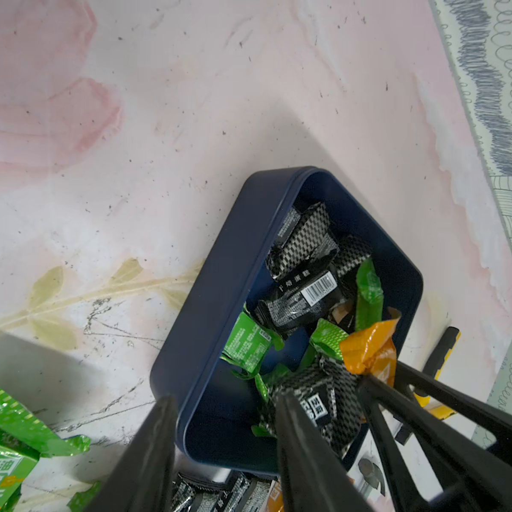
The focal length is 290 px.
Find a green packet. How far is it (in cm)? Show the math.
Pixel: (251, 340)
Edges: (235, 365), (263, 328)
Size in pixels = √((263 − 235)² + (365 − 328)²) = 46 px
Physical size ≈ 3.4 cm
Depth = focal length × physical size / size in pixels = 290 × 3.4 / 46 = 21.4 cm
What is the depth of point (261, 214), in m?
0.182
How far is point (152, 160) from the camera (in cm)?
18.5
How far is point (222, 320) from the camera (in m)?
0.167
